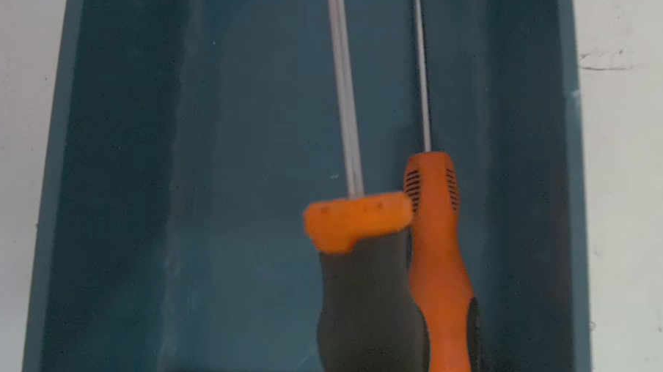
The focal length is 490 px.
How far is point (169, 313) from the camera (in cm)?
20.4
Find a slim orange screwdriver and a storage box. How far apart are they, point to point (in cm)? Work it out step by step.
Slim orange screwdriver: pixel (441, 261), depth: about 18.3 cm
Storage box: pixel (74, 232), depth: about 16.3 cm
Gap across the image: about 12.6 cm
Depth gap = 18.3 - 16.3 = 2.0 cm
Distance = sqrt(gap across the image^2 + depth gap^2) = sqrt(12.6^2 + 2.0^2) = 12.8 cm
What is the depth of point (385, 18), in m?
0.23
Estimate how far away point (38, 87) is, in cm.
22.3
